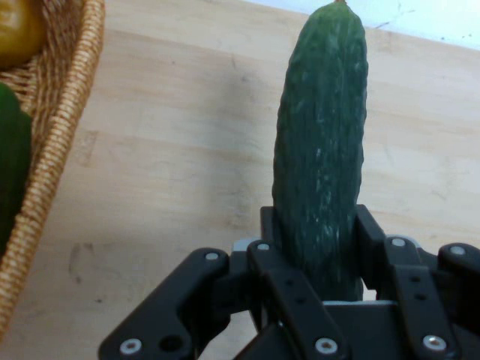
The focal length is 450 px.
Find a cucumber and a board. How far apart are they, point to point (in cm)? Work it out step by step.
Cucumber: pixel (323, 150), depth ≈ 16.6 cm
Board: pixel (172, 150), depth ≈ 27.8 cm
Offset across the image ≈ 7.2 cm
Depth offset = 27.8 − 16.6 = 11.2 cm
Distance = √(offset across the image² + depth offset²) = √(7.2² + 11.2²) = 13.3 cm
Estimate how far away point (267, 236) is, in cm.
16.2
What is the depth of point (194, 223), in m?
0.266
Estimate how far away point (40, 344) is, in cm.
23.1
